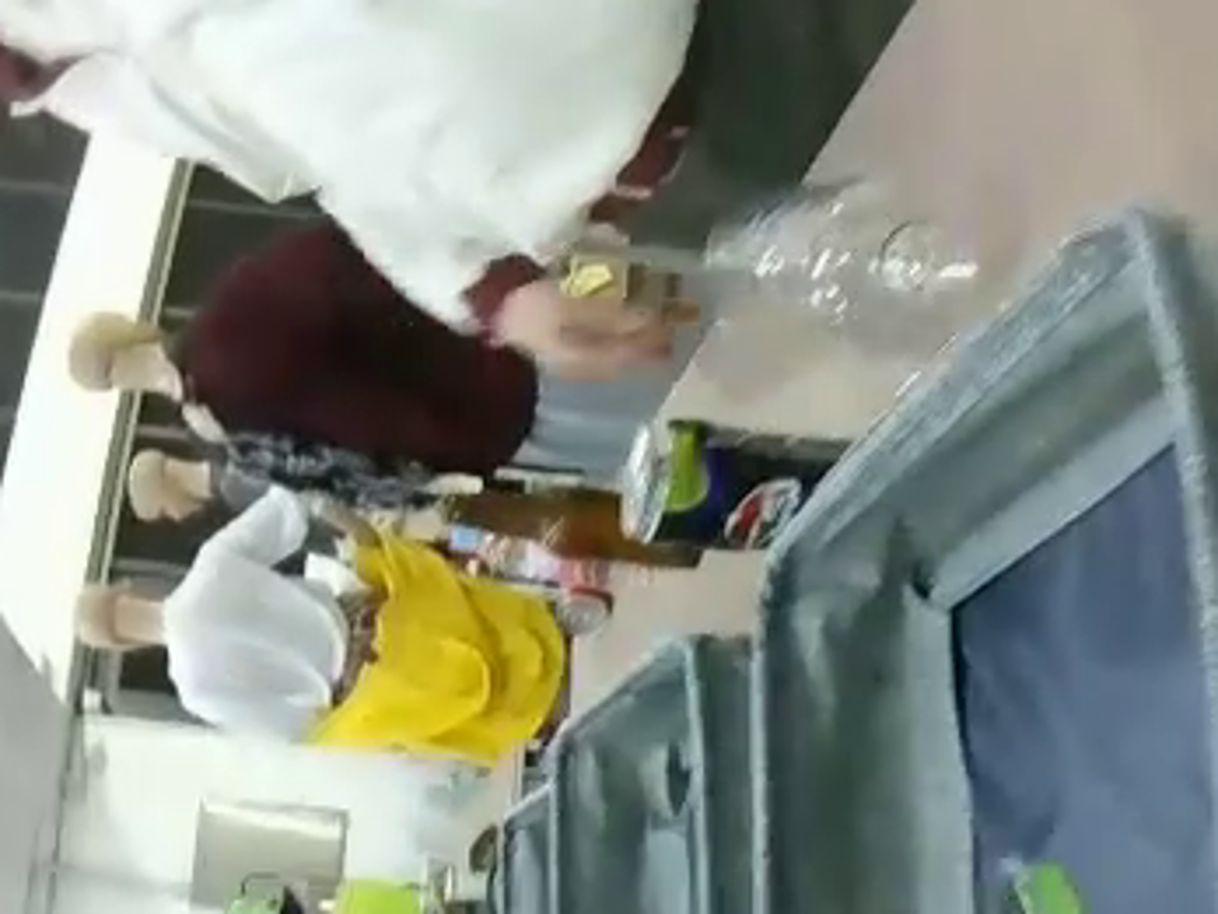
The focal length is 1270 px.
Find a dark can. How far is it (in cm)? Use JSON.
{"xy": [722, 488], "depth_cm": 57.7}
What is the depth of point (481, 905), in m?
2.539
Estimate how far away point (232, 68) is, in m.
0.756
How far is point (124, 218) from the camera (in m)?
3.913
